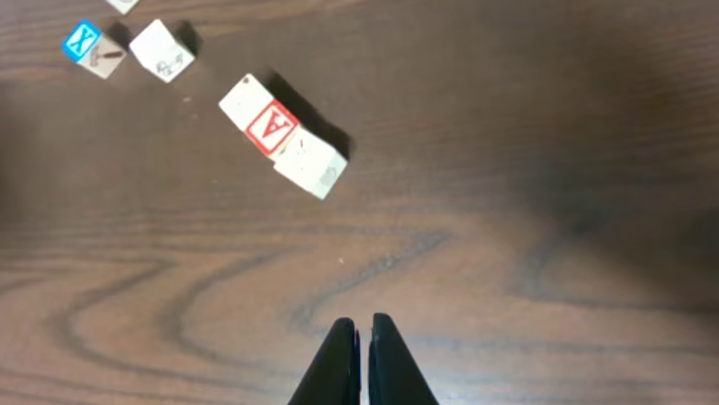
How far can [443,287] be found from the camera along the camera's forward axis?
0.923 ft

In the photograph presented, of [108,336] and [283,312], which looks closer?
[283,312]

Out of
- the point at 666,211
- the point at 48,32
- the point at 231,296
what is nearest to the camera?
the point at 666,211

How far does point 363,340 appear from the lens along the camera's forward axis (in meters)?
0.286

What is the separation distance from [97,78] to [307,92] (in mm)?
198

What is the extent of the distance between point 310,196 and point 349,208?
0.095 feet

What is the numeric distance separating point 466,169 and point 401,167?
0.041m

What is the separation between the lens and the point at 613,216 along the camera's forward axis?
0.869ft

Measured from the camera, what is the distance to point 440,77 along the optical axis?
0.310 m

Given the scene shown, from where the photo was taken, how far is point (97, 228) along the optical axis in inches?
14.09

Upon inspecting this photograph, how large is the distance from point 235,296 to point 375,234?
10.4cm

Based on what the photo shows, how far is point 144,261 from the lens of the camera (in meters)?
0.340

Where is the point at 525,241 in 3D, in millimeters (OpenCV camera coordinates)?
(97, 23, 274)

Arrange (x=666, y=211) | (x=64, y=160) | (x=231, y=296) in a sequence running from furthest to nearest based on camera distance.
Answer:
(x=64, y=160)
(x=231, y=296)
(x=666, y=211)

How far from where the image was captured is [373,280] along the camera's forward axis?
0.961 ft

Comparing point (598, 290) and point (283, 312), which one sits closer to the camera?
point (598, 290)

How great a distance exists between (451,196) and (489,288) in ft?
0.194

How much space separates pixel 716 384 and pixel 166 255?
336 mm

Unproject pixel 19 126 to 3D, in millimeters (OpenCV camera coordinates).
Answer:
(-300, -67, 404)

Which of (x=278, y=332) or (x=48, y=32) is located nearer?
(x=278, y=332)

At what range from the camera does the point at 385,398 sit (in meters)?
0.063

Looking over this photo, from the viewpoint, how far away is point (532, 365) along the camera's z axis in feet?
0.852

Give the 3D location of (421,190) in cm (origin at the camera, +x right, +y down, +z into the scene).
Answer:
(3.9, -0.7, 29.7)
